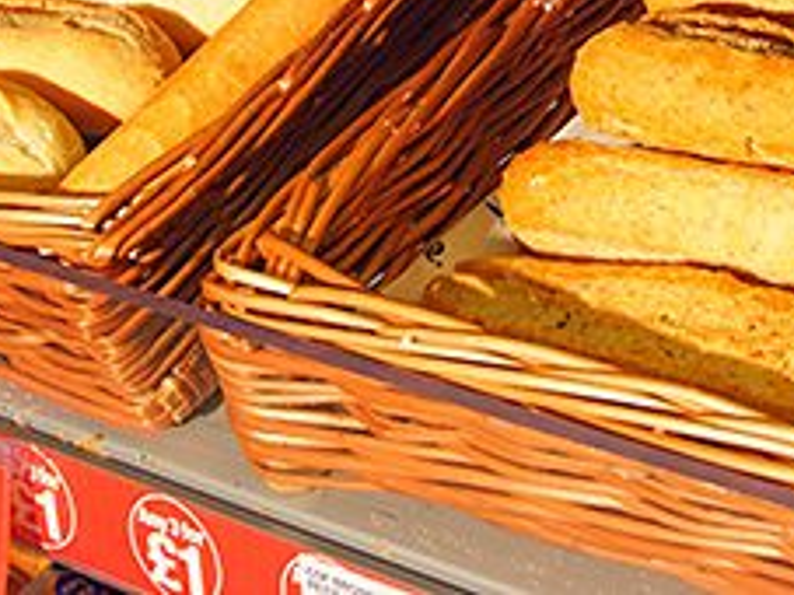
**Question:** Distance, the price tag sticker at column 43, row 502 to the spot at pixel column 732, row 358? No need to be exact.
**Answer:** Straight-line distance, the price tag sticker at column 43, row 502 to the spot at pixel column 732, row 358: 1 ft.

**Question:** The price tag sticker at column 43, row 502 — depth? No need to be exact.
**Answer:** The range from the camera to the price tag sticker at column 43, row 502 is 4 ft.

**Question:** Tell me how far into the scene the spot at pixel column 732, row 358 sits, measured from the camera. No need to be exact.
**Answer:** Looking through the camera, the spot at pixel column 732, row 358 is about 4 ft away.

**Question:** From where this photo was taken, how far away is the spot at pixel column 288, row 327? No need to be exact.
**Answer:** The range from the camera to the spot at pixel column 288, row 327 is 4 ft.

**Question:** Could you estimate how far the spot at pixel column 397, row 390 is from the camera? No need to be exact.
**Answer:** The distance between the camera and the spot at pixel column 397, row 390 comes out to 4 ft.

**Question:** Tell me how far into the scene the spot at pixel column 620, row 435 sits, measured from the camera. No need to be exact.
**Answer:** The spot at pixel column 620, row 435 lies at roughly 4 ft from the camera.

